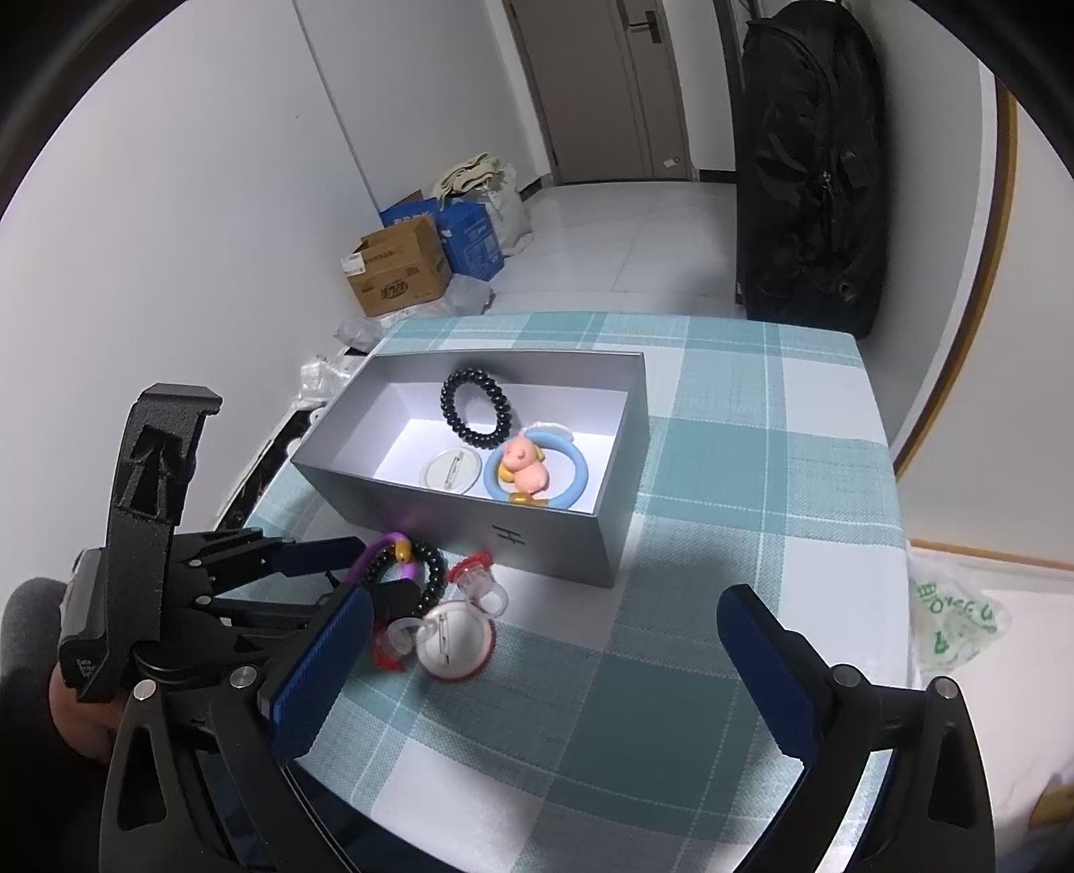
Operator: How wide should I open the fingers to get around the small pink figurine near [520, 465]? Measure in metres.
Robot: roughly 0.025 m
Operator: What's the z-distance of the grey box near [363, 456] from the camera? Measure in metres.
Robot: roughly 0.263 m
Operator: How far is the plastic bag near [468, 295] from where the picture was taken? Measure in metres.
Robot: roughly 1.162 m
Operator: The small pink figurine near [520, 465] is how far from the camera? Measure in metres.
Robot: roughly 0.228 m
